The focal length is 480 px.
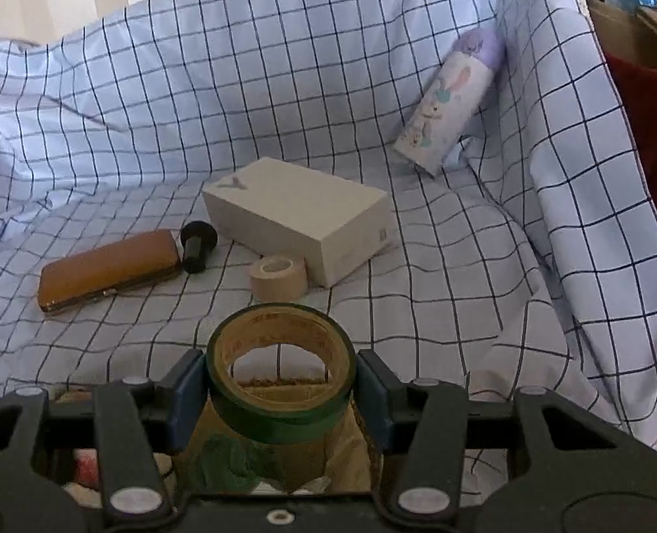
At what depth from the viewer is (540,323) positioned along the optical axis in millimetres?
323

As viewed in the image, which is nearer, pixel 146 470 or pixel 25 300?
pixel 146 470

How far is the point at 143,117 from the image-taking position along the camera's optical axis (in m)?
0.619

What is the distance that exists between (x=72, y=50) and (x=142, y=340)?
448 millimetres

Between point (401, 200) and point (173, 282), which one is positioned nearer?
point (173, 282)

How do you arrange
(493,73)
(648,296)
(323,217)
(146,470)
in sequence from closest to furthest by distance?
(146,470) → (648,296) → (323,217) → (493,73)

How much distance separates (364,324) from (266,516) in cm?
32.1

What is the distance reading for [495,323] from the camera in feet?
1.204

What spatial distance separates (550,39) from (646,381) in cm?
29.7

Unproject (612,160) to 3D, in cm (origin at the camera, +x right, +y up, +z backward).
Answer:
(21.6, 7.6, -32.0)

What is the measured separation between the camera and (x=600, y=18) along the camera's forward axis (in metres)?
0.381

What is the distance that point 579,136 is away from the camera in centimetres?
34.7

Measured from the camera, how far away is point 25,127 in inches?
22.70

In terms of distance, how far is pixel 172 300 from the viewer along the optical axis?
0.432 metres

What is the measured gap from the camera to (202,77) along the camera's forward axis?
0.601 m

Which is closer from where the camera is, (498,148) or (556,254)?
(556,254)

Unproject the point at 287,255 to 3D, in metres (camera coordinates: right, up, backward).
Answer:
(-0.036, 0.009, -0.432)

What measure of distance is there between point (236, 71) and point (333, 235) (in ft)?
1.072

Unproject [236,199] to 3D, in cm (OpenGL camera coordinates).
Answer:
(-9.0, 6.6, -47.3)

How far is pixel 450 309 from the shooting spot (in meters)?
0.380

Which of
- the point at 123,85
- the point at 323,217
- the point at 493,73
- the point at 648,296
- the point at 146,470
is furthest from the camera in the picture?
the point at 123,85

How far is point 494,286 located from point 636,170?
5.92 inches

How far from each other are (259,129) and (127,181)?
20.8cm
